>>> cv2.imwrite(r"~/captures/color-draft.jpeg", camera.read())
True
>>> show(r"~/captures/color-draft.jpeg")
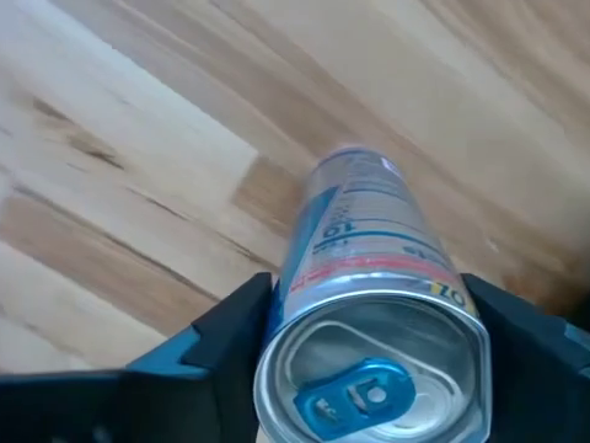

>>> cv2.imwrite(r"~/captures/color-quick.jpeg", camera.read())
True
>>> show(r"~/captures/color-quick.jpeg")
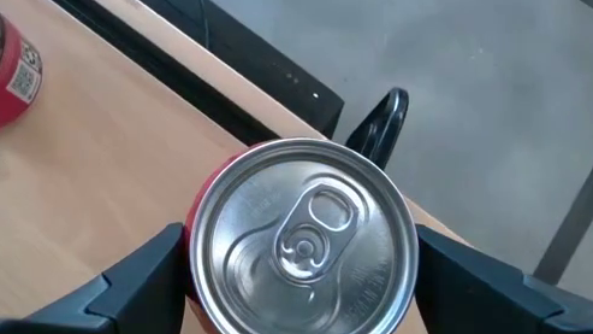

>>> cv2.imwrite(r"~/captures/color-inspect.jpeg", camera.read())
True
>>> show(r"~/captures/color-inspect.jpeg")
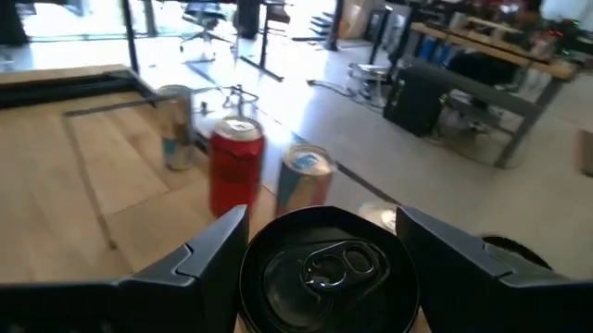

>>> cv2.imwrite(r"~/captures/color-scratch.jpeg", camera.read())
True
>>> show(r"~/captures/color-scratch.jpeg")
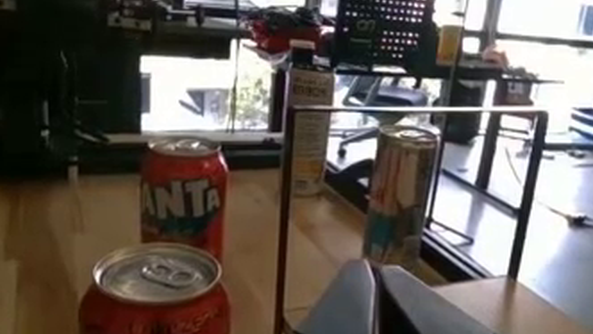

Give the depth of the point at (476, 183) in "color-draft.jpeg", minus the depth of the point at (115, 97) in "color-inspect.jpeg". -18.9 inches.
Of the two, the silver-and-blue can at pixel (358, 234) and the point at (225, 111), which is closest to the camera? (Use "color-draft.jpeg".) The silver-and-blue can at pixel (358, 234).
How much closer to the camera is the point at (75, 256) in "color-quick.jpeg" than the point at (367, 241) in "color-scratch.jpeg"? 12.9 inches.
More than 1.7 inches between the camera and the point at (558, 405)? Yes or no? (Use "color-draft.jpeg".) Yes.
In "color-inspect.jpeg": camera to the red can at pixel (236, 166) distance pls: Approximately 12.8 inches.
